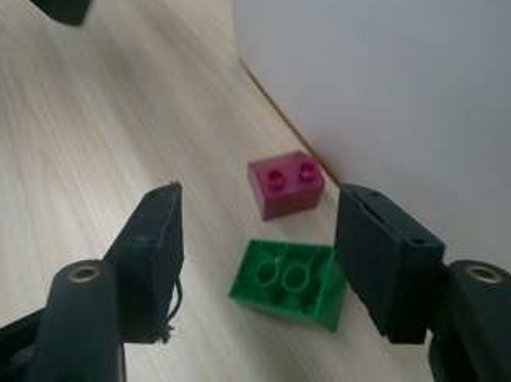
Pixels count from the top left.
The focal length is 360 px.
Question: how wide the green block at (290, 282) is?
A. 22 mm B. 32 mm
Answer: B

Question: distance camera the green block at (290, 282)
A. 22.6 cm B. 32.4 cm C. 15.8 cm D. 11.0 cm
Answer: C

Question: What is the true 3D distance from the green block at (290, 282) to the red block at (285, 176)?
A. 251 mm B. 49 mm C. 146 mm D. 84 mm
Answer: B

